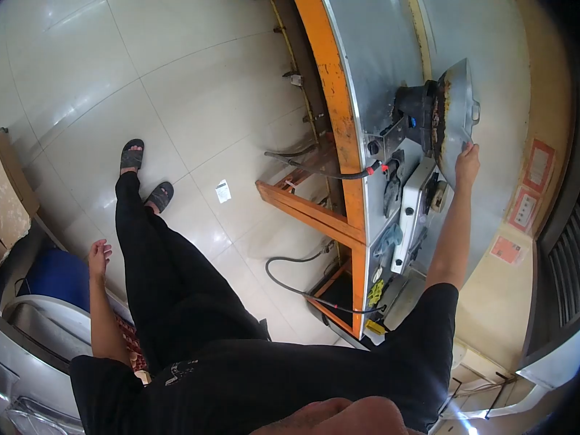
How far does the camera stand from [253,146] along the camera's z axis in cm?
133.1

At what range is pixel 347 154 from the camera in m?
0.698

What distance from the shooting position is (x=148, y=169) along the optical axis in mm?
932

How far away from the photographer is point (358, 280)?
3.878 feet

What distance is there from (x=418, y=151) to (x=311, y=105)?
2.783ft

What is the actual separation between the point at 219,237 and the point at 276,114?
886mm

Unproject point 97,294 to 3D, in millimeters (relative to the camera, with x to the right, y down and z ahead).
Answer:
(-439, 184, 350)

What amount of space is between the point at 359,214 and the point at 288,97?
38.45 inches

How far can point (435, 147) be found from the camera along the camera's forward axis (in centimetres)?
62.5

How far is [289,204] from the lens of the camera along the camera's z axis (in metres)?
1.247

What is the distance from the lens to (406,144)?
2.969ft

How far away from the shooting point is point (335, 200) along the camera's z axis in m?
2.079

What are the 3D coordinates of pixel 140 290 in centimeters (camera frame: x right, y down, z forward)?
(-37.1, 18.8, 45.0)

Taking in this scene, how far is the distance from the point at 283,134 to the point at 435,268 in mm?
1299

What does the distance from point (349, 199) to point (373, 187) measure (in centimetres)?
11.0

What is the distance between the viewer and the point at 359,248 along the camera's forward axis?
1005 millimetres

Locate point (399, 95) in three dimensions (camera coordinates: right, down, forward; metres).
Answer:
(0.478, -0.509, 0.763)
